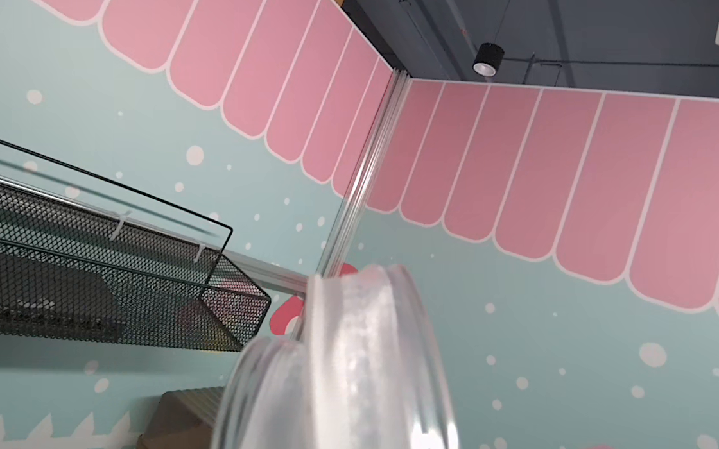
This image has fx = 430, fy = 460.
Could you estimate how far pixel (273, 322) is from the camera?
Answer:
90.2 cm.
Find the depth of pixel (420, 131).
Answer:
96.9 cm.
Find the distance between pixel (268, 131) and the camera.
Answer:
77.4 cm.
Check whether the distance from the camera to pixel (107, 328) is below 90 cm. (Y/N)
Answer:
Y.
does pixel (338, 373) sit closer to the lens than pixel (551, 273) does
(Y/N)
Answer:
Y.
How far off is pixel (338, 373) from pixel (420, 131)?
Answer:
92.9 cm.
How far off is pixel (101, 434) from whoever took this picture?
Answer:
65.3 cm.
